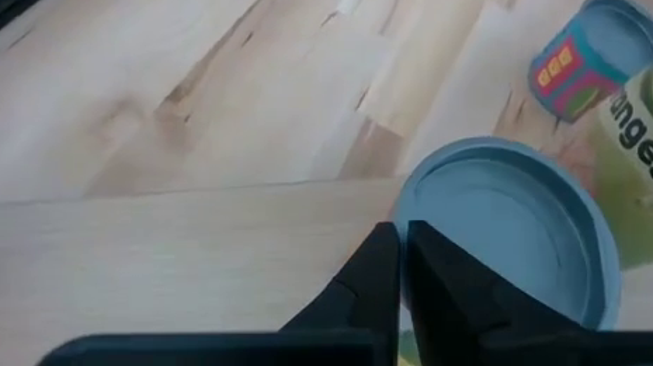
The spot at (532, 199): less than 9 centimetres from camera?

No

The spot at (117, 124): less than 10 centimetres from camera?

No

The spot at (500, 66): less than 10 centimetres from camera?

No

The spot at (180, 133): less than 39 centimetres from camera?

Yes

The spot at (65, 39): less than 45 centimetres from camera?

Yes

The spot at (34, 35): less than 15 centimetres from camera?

No

